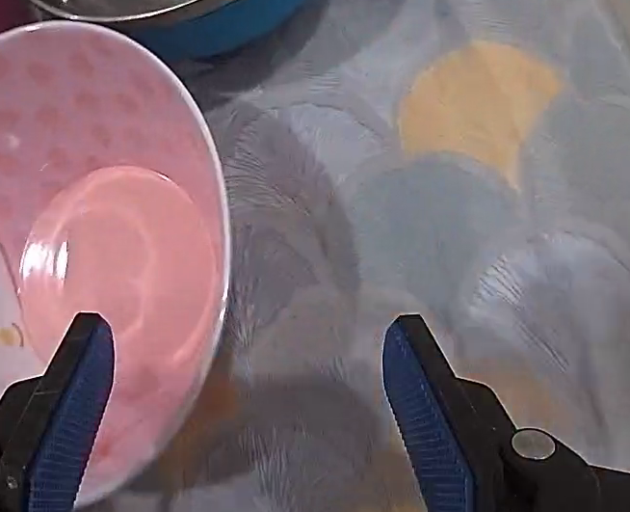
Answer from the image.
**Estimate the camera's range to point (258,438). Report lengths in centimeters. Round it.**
18

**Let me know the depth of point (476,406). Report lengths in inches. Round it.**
4

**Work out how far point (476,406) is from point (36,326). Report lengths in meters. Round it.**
0.17

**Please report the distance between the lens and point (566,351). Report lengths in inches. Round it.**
7

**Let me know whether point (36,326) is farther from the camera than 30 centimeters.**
no

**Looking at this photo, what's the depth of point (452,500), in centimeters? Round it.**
8

